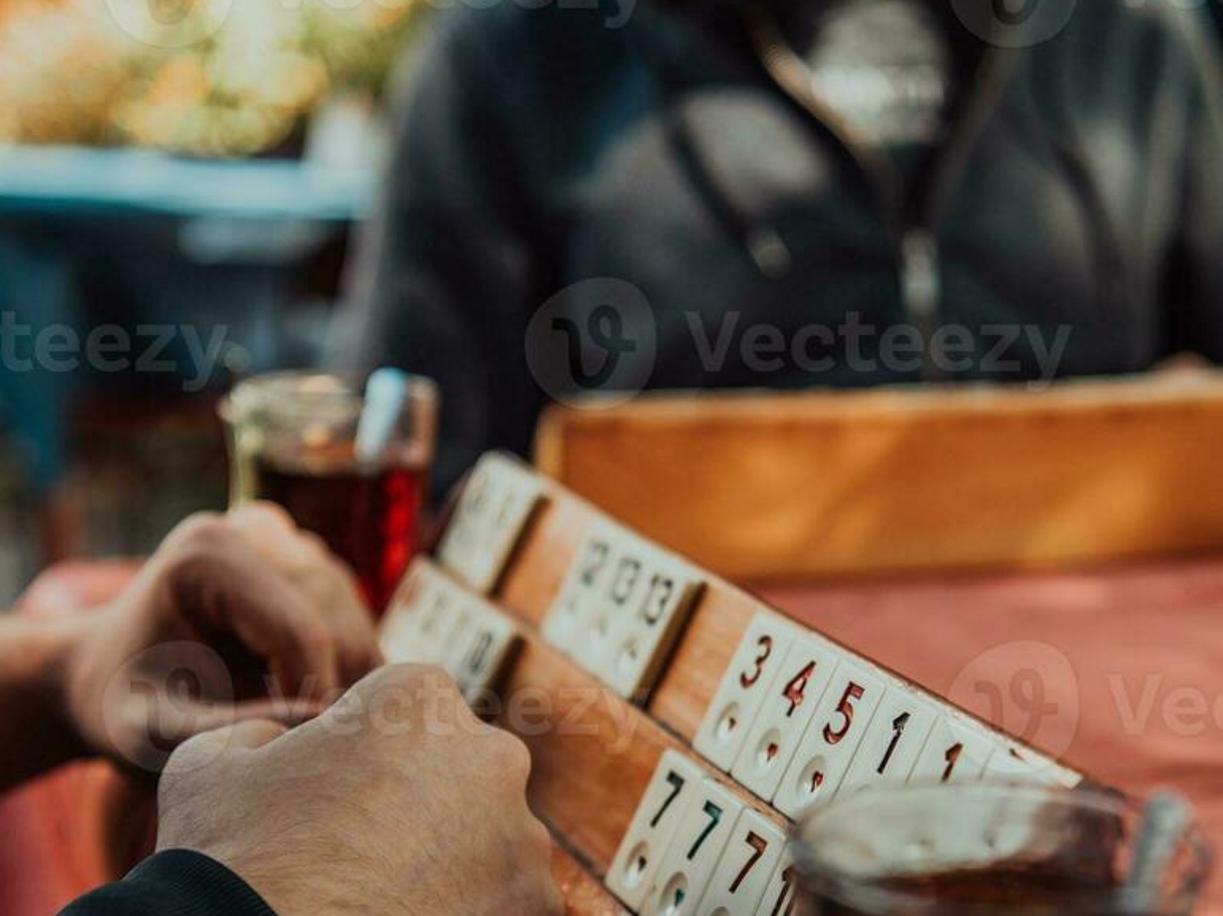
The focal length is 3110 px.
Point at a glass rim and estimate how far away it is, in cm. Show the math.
Location: (995, 794)
Edge pixels: (790, 850), (1211, 864)
Size in pixels = sqrt((1211 - 790)^2 + (864 - 850)^2) = 421 px
Real size ≈ 8.0 cm
Depth = focal length * real size / size in pixels = 3110 * 8.0 / 421 = 59.1 cm
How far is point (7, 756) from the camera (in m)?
0.984
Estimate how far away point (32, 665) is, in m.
0.974
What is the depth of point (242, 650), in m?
0.938
